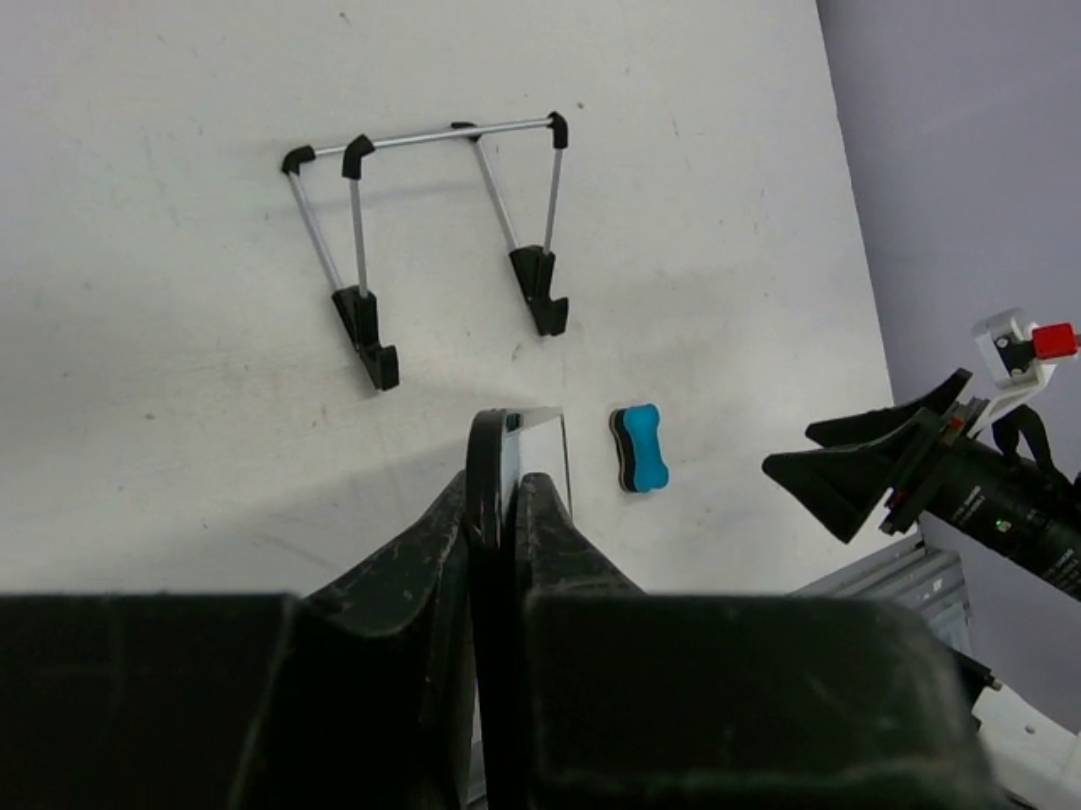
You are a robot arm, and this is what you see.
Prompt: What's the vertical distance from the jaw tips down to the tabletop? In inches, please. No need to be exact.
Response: The drop is 12 in.

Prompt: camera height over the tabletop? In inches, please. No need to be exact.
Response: The camera is at 17 in.

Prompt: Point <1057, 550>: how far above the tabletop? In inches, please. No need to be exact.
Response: Its height is 10 in.

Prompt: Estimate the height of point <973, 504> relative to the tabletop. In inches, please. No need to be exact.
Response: It's 9 in up.

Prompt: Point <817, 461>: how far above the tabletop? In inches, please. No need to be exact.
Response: Its height is 6 in.

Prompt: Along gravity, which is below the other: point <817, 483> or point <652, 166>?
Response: It's point <652, 166>.

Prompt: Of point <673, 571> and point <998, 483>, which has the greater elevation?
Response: Point <998, 483> is higher.

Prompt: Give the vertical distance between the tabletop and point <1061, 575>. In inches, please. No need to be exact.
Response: It's 10 in up.

